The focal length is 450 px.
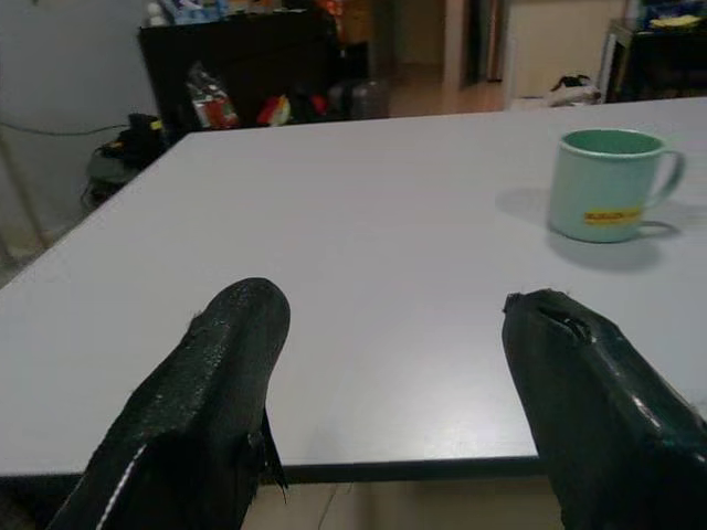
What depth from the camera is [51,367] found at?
311mm

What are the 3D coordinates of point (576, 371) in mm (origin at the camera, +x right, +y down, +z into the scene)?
(35, 17, 72)

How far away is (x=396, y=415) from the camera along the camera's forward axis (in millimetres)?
257

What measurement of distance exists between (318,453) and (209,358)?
0.195 m

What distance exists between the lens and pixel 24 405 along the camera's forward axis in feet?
0.932

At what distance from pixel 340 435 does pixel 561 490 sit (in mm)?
188

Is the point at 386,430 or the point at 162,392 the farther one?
the point at 386,430

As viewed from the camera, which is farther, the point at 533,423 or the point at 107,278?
the point at 107,278

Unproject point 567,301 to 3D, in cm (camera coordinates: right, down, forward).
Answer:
(3.9, 0.6, 8.4)

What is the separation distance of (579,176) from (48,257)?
1.605ft

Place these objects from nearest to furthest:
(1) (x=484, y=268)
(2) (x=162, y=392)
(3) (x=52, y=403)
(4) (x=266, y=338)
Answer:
(2) (x=162, y=392), (4) (x=266, y=338), (3) (x=52, y=403), (1) (x=484, y=268)

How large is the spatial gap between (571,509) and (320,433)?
0.640 feet

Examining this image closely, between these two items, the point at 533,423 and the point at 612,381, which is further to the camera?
the point at 533,423

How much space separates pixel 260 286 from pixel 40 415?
0.867ft

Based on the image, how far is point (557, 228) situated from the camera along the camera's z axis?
0.404 meters

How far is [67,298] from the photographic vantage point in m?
0.378

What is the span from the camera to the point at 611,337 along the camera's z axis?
0.072 meters

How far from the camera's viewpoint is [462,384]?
270 millimetres

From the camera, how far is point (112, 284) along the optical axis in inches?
15.43

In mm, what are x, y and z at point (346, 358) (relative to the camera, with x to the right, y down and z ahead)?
(-6, 59, 297)

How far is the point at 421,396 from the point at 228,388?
0.216 m

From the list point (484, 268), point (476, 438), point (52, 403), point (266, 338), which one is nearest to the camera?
point (266, 338)

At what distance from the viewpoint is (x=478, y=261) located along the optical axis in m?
0.382
